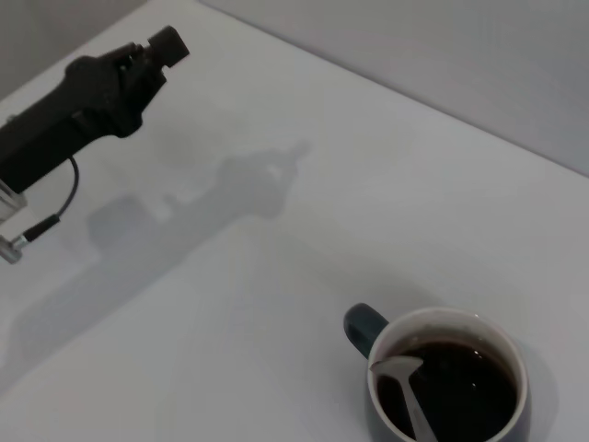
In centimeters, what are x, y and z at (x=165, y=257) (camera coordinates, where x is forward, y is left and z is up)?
(47.7, 11.6, -3.0)

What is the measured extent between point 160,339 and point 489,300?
0.245 metres

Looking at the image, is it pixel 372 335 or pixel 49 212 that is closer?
pixel 372 335

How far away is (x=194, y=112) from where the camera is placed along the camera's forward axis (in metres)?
0.587

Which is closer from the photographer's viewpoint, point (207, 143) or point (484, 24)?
point (484, 24)

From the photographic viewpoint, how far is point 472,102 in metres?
0.461

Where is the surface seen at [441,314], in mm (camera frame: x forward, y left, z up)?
(309, -78, -51)

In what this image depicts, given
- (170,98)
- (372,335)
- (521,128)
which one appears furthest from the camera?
(170,98)

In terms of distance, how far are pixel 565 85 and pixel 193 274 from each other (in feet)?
1.019

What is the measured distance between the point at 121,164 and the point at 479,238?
0.350 meters

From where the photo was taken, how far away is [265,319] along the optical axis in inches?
16.56

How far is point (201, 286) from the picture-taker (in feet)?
1.479

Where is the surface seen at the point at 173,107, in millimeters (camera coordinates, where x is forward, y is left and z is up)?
(599, 136, 123)

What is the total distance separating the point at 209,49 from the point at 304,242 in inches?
12.26

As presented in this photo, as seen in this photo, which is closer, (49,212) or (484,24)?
(484,24)

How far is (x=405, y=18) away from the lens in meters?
0.437

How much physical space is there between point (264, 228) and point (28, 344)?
0.210 metres

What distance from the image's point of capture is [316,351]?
39.8cm

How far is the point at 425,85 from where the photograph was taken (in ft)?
1.584

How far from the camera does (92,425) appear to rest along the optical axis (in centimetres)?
39.8

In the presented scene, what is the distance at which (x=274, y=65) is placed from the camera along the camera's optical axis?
609 mm

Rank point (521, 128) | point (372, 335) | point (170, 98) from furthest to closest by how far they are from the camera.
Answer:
point (170, 98) → point (521, 128) → point (372, 335)

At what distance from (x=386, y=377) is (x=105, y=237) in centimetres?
30.7
